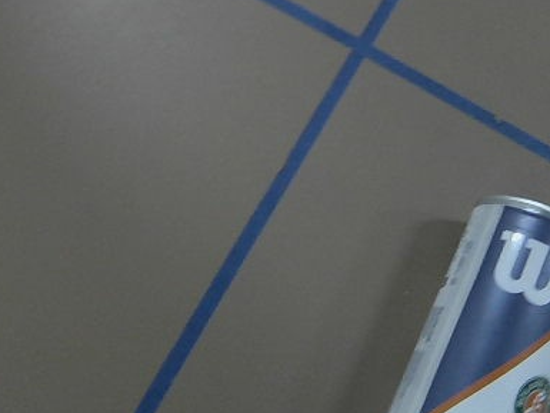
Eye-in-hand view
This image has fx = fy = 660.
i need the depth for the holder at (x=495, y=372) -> 32.7 centimeters
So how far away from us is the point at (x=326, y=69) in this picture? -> 43.8 centimeters
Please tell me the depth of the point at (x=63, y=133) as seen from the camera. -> 41.9 centimeters
